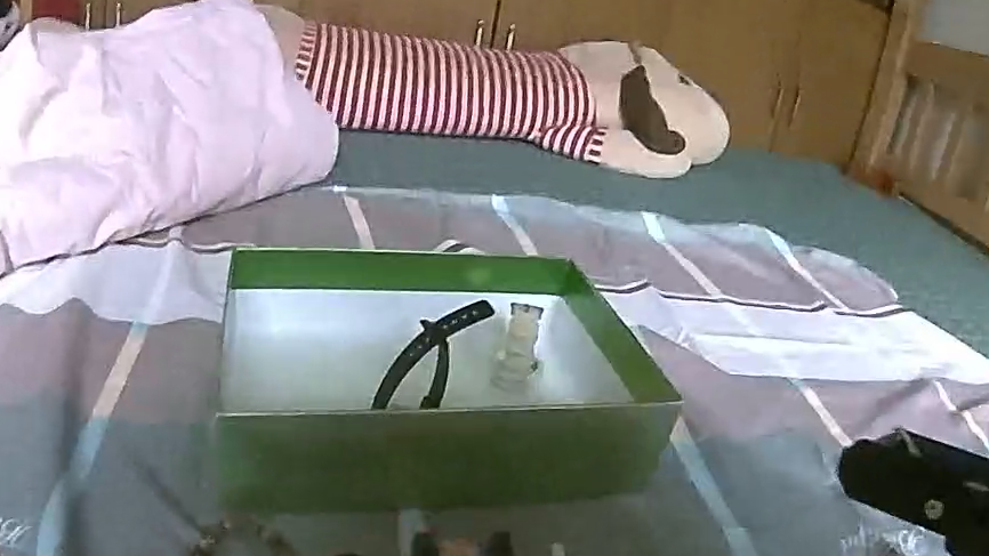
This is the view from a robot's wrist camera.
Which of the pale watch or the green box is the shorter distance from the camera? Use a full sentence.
Checking the pale watch against the green box, the one with less depth is the green box.
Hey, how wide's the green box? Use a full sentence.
The breadth of the green box is about 30.9 cm.
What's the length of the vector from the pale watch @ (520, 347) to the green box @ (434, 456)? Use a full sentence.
The segment joining the pale watch and the green box has a length of 14.3 cm.
